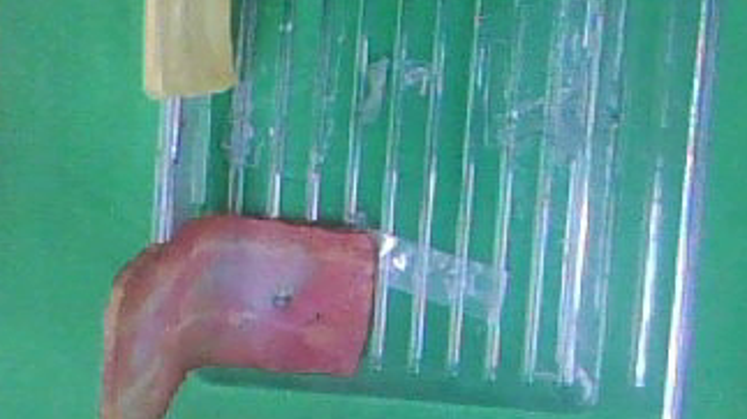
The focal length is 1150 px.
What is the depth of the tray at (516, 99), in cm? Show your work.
Physical size ≈ 13.4 cm
Edge pixels: (238, 75), (705, 116)
Size in pixels = √((705 - 238)² + (116 - 75)²) = 469 px
Distance = focal length × physical size / size in pixels = 1150 × 13.4 / 469 = 32.9 cm
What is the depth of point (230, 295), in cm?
32.8
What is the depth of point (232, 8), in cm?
32.7
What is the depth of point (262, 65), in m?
0.329
